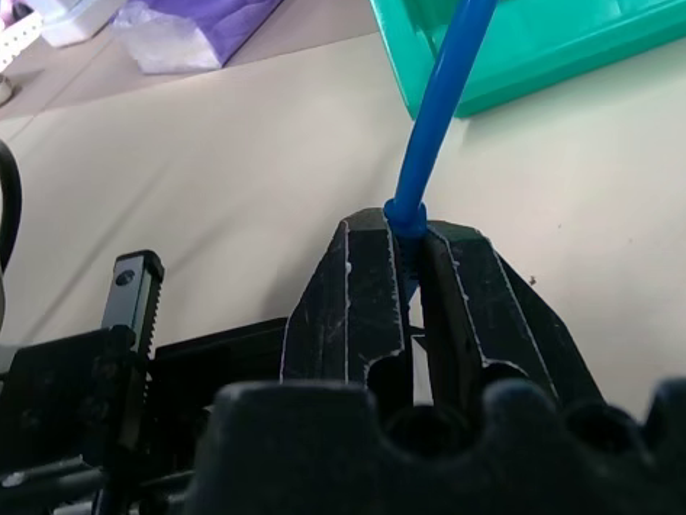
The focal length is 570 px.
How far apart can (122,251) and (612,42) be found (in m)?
0.23

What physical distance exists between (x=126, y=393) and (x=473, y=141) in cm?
14.8

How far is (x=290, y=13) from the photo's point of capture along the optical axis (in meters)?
0.37

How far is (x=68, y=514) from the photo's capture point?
0.13 m

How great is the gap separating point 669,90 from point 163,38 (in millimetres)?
298

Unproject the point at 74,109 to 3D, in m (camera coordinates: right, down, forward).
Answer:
(-0.206, -0.114, 0.439)

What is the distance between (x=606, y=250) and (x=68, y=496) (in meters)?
0.15

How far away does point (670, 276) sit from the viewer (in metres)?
0.15

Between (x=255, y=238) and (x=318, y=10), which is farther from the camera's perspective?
(x=318, y=10)

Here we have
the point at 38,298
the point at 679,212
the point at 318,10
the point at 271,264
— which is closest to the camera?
the point at 679,212

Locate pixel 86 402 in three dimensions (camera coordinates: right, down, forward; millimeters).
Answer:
(-59, 33, 135)

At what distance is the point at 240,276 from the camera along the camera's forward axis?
0.23m

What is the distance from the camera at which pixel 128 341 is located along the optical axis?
0.490 feet

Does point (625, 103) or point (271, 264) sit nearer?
point (625, 103)

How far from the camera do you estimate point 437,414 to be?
6.6cm

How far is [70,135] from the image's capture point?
0.41 m

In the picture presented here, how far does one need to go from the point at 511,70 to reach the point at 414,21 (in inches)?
1.46

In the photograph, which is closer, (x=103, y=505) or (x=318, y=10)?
(x=103, y=505)

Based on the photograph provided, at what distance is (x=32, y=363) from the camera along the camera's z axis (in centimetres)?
14.8

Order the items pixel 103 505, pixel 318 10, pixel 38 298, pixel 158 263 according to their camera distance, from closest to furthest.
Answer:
1. pixel 103 505
2. pixel 158 263
3. pixel 38 298
4. pixel 318 10

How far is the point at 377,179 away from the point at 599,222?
89 mm

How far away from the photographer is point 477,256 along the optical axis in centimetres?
9.0

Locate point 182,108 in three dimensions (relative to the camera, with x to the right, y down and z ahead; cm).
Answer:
(-10.0, -9.3, 35.4)
